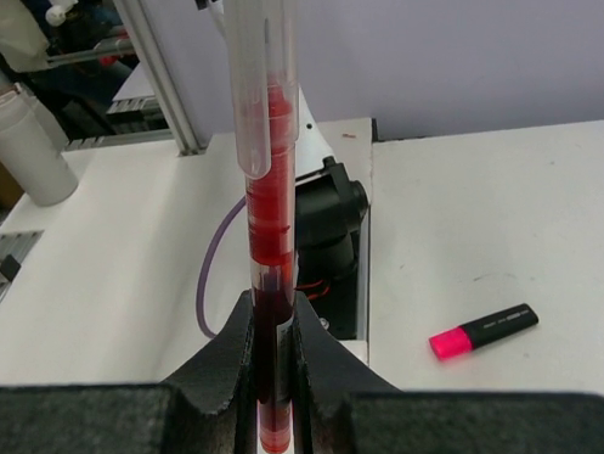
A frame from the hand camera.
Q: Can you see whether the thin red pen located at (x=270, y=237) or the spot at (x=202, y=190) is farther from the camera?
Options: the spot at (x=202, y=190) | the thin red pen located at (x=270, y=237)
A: the spot at (x=202, y=190)
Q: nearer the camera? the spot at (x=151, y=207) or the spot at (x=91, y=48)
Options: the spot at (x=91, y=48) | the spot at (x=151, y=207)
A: the spot at (x=151, y=207)
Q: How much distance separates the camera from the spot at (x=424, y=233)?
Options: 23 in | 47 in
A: 23 in
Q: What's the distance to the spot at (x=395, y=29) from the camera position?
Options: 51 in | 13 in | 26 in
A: 26 in
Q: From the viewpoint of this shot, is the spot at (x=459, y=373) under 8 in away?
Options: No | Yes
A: No
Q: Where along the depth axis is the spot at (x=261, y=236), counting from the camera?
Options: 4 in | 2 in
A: 4 in
